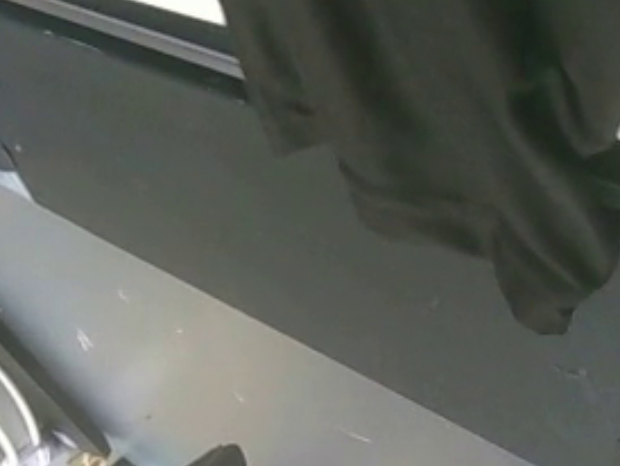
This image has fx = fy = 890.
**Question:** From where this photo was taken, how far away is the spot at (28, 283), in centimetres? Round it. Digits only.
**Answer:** 64

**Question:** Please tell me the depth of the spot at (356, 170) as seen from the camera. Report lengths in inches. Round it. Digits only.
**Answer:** 10

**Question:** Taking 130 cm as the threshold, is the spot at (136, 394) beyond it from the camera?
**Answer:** No.

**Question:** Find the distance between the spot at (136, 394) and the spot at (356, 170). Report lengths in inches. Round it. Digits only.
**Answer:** 17

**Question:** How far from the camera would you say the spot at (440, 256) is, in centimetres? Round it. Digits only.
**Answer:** 29

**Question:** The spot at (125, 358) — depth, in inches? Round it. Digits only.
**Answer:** 24

